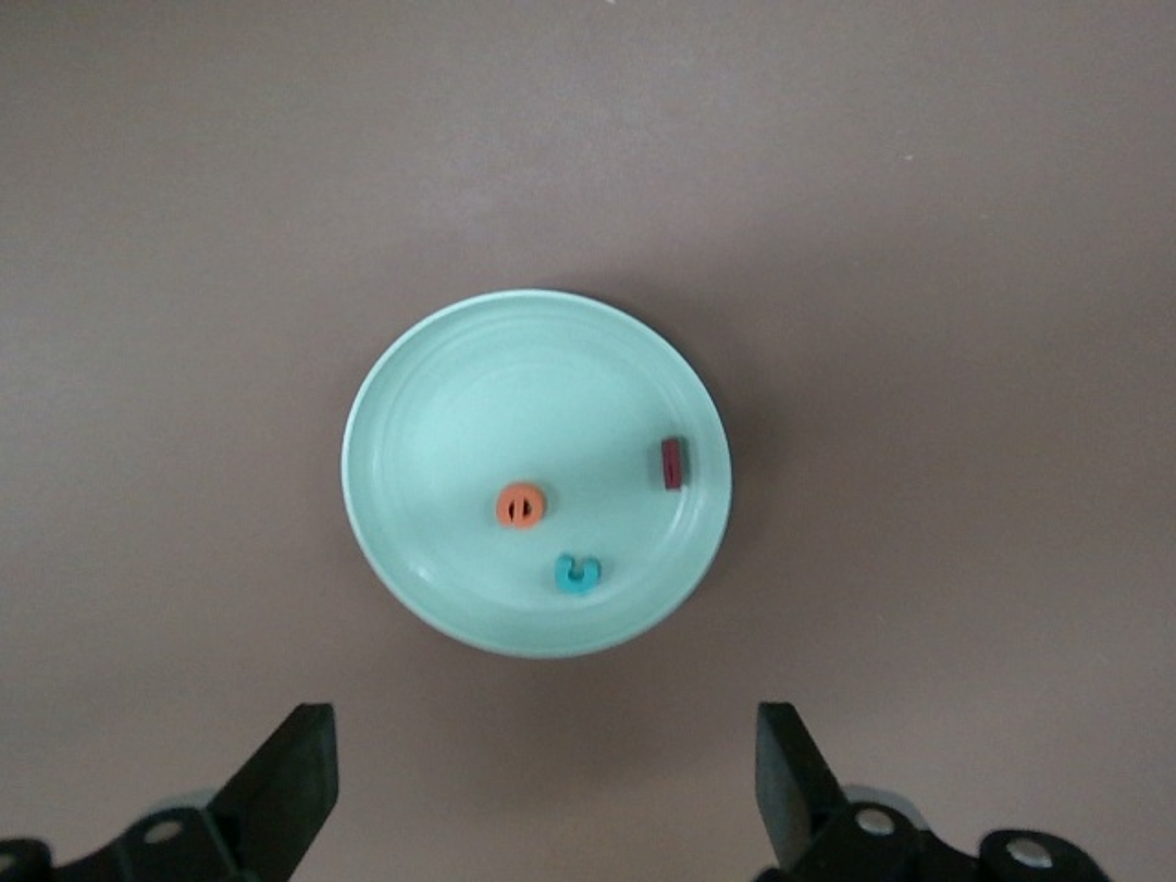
Input: width of the green plate seen at (548, 390)?
Output: approximately 8 inches
